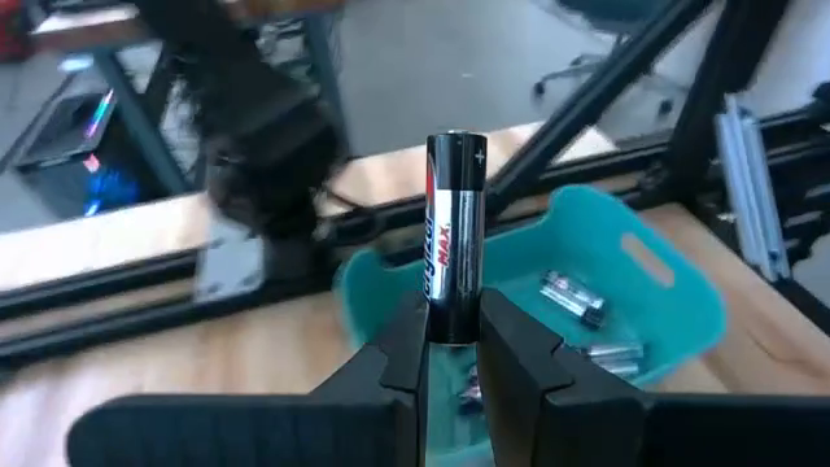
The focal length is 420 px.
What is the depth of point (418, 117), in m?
2.215
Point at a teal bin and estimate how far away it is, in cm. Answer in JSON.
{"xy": [589, 240], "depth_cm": 31.5}
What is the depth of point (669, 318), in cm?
27.1
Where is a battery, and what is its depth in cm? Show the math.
Pixel: (457, 148)
Opposite edges: (451, 343), (457, 131)
Span in pixels = √((457 - 451)² + (343 - 131)²) = 212 px
Actual span ≈ 4.9 cm
Depth = focal length × actual span / span in pixels = 420 × 4.9 / 212 = 9.7 cm
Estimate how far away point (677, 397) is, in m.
0.036
